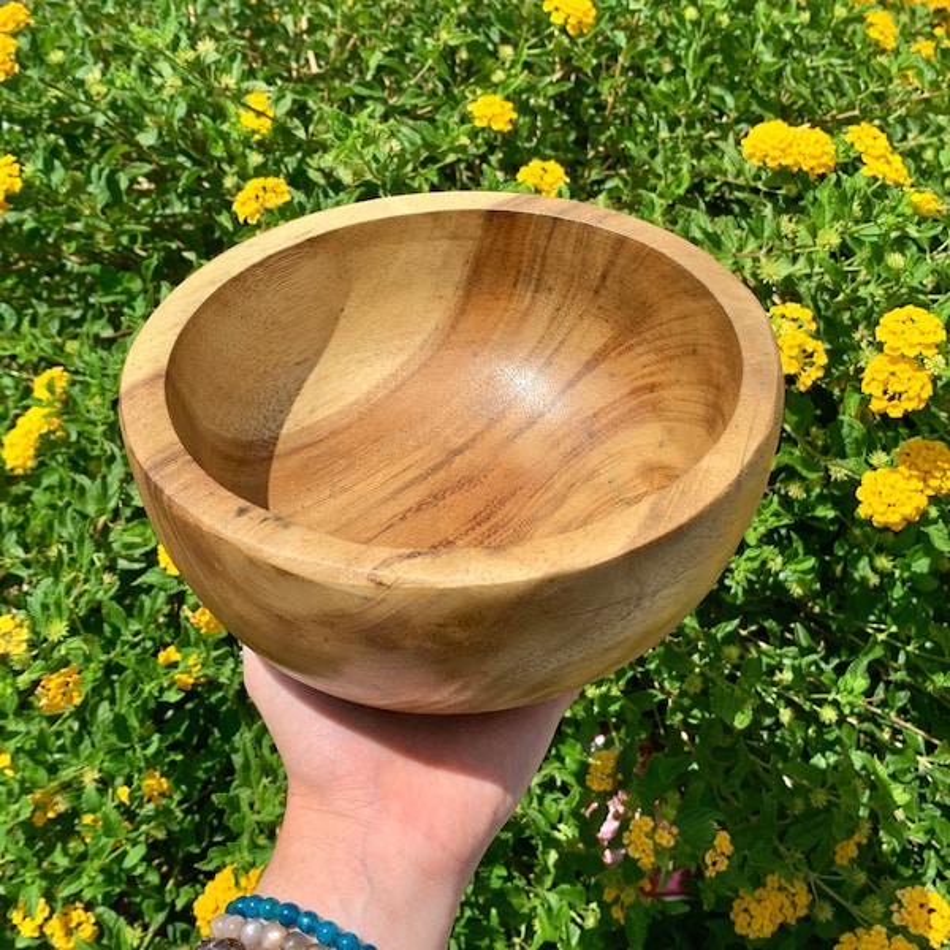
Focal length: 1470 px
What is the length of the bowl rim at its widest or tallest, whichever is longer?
22.6 cm end to end.

